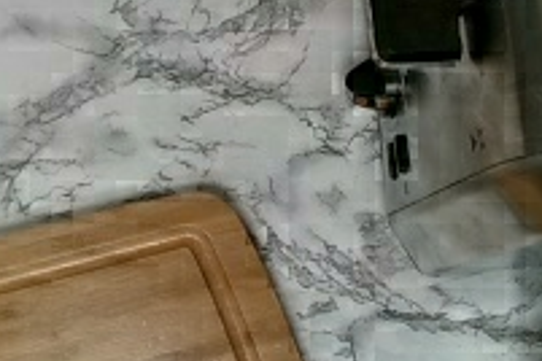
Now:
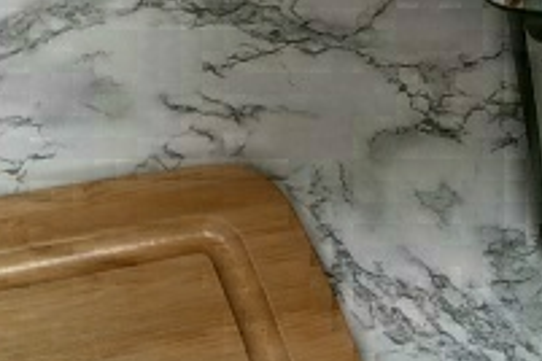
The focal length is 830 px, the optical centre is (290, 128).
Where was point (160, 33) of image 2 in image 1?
[151, 96]
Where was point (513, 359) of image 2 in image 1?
[373, 292]
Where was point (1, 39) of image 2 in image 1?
[50, 107]
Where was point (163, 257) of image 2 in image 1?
[163, 249]
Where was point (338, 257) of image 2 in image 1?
[269, 237]
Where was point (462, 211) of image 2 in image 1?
[345, 204]
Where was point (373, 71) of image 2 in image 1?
[290, 113]
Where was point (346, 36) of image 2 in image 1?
[272, 90]
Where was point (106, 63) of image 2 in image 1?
[118, 119]
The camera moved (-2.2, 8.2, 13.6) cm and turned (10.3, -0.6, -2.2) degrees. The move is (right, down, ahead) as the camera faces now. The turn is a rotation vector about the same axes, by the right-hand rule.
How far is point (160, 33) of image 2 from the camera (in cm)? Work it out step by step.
In image 1: (151, 96)
Lens distortion: small
Corrected for the turn = (151, 96) rotated by (-10.3, 0.6, 2.2) degrees = (157, 241)
Shift in y = 241 − 33 = 208 px
Pixels from centre = 241 − 128 = 113 px
Depth = (focal length × move down − pixels from centre × move ahead) / shift = (830 × 8.2 − 113 × 13.6) / 208 = (6806 − 1536.8) / 208 = 5269.2 / 208 = 25.3 cm
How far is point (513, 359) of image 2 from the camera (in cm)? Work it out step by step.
In image 1: (373, 292)
Lens distortion: small
Corrected for the turn = (373, 292) rotated by (-10.3, 0.6, 2.2) degrees = (377, 458)
Shift in x = 377 − 513 = -136 px
Pixels from centre = 377 − 290 = 87 px
Depth = (focal length × move right − pixels from centre × move ahead) / shift = (830 × (-2.2) − 87 × 13.6) / (-136) = (-1826 − 1183.2) / (-136) = -3009.2 / (-136) = 22.1 cm
